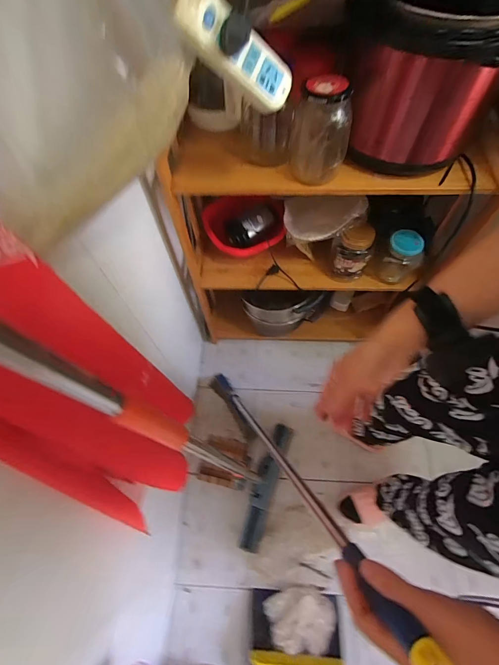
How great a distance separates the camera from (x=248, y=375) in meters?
1.216

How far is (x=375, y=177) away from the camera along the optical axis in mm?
610

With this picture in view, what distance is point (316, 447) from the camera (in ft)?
3.611

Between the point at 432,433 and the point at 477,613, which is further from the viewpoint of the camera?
the point at 432,433

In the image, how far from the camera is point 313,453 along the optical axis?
3.570 ft

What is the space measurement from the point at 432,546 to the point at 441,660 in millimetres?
559

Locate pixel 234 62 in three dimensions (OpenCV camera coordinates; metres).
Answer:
(-0.019, -0.336, 0.393)

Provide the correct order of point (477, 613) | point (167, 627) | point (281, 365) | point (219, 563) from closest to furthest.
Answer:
1. point (477, 613)
2. point (167, 627)
3. point (219, 563)
4. point (281, 365)

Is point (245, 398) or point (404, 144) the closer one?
point (404, 144)

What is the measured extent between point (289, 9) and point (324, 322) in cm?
89.0

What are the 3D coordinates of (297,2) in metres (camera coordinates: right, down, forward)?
(0.072, -0.490, 0.471)

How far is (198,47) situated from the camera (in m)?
0.381

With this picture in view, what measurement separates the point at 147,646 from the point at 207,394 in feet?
2.267

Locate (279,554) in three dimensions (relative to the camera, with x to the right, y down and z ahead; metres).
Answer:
(0.087, 0.648, 0.922)

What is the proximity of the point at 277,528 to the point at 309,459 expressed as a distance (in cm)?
23.1

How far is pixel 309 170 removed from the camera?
1.879ft

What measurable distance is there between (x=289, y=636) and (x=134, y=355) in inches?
33.92

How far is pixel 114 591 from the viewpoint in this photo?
0.598m

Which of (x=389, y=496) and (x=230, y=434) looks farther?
(x=230, y=434)

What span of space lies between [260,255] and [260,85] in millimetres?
530

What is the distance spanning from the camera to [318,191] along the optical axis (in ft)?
2.003

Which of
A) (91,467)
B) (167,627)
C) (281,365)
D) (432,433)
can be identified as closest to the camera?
(91,467)

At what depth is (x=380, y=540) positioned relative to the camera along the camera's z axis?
95.4 centimetres
